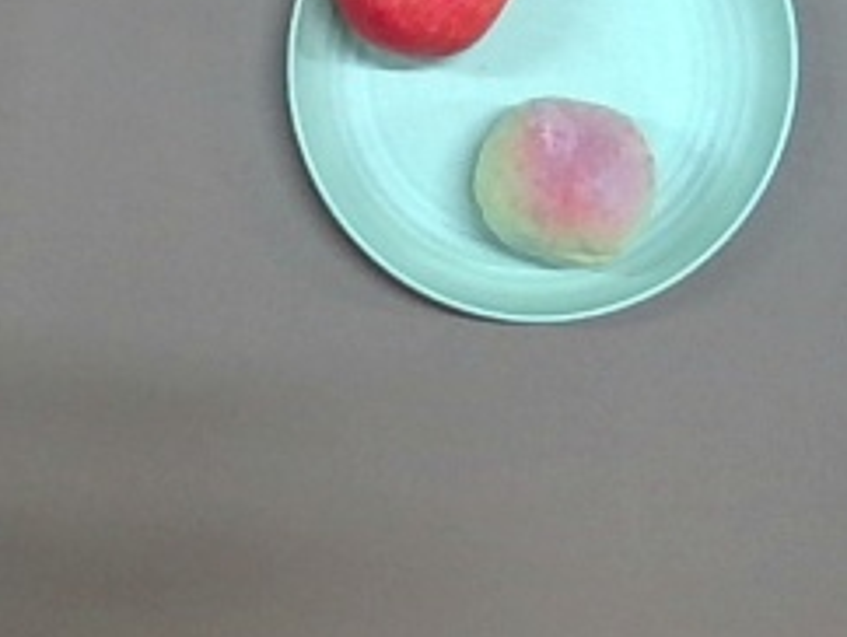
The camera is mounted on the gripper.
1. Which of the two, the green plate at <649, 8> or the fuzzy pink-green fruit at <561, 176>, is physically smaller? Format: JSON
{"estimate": "fuzzy pink-green fruit"}
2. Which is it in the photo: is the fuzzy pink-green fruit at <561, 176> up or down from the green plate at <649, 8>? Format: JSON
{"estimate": "down"}
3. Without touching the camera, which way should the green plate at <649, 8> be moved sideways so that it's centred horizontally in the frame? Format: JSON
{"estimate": "left"}
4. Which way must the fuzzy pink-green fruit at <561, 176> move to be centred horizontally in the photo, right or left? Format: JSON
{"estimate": "left"}
